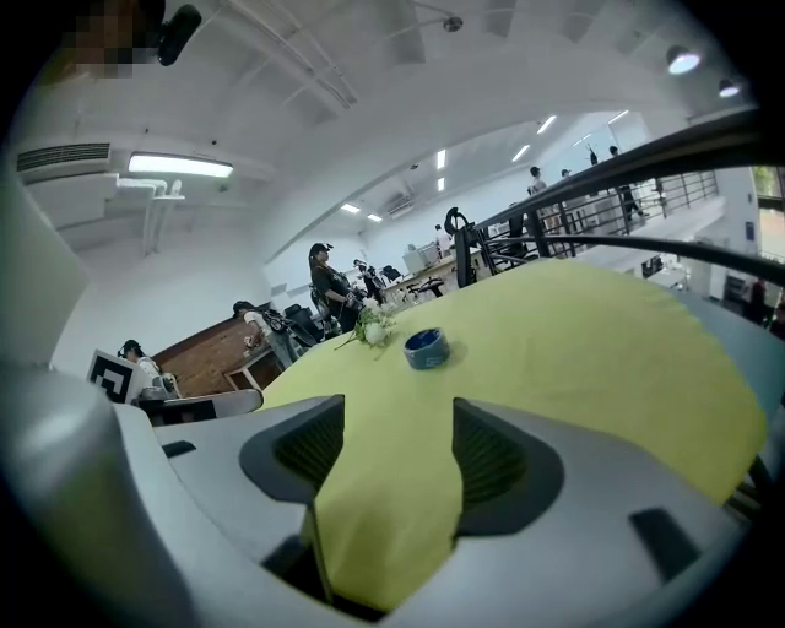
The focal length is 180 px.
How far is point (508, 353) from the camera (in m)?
0.27
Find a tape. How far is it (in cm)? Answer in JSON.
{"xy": [426, 350], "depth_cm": 32.7}
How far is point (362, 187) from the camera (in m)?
2.19
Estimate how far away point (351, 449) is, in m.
0.23
